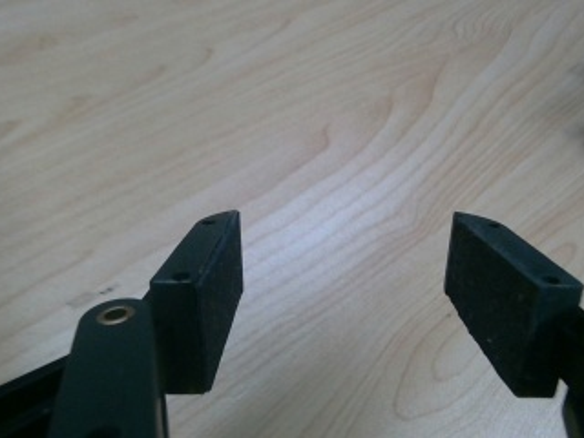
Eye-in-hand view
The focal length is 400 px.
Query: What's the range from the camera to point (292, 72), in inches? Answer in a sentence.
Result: I'd say 9.7 inches.
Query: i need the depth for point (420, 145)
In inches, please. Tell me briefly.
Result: Around 8.6 inches.
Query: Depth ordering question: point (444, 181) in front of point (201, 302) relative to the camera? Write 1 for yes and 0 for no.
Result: 0
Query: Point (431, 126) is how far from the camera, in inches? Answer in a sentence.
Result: It's about 9.0 inches away.
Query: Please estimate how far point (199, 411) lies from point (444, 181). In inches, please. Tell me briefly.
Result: Looks like 6.2 inches.
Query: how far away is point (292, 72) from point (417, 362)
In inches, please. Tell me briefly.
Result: About 7.1 inches.
